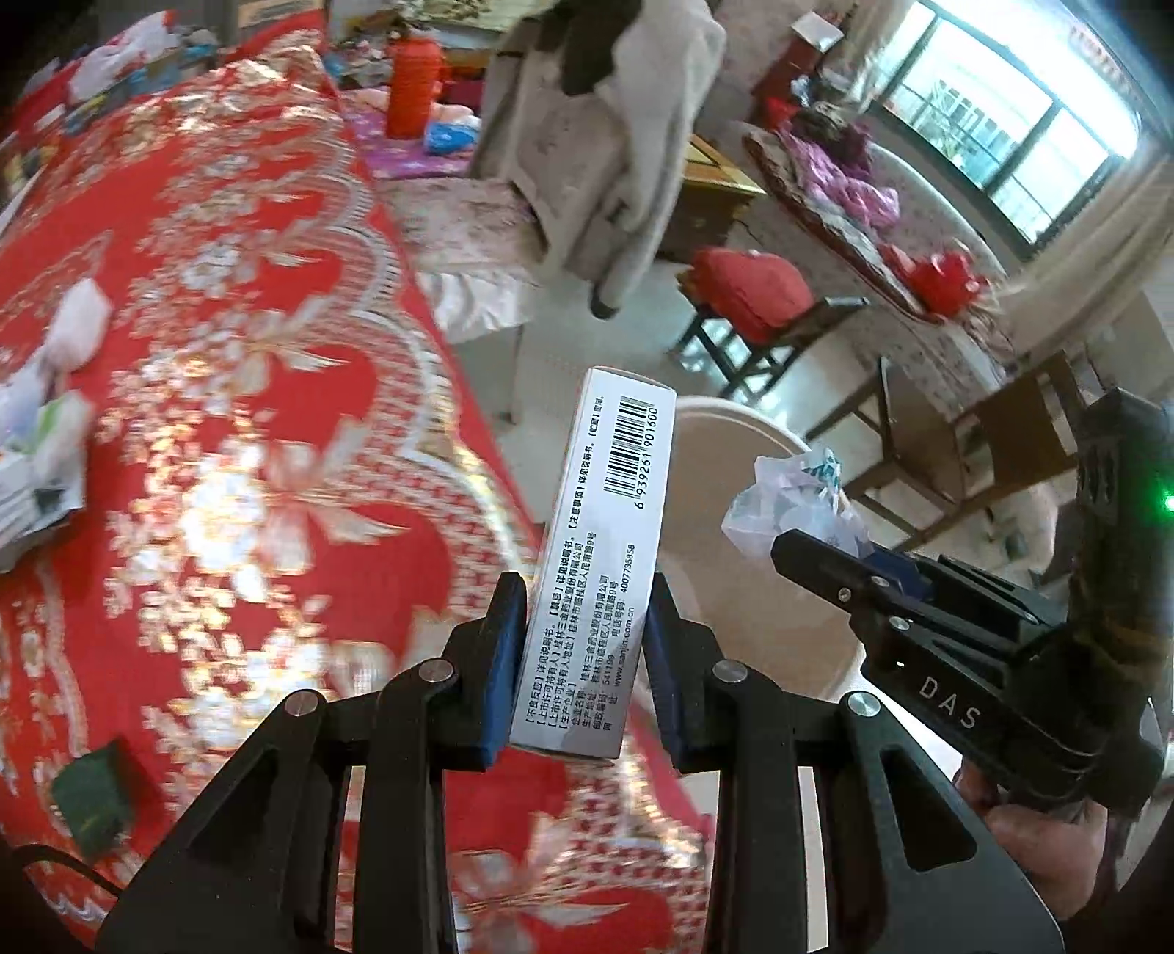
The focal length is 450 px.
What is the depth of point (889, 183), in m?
1.714
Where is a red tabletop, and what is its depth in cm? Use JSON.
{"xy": [221, 368], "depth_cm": 19.1}
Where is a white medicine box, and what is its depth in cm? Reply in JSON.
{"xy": [599, 558], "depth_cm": 10.3}
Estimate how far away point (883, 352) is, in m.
1.667
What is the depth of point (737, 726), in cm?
6.2
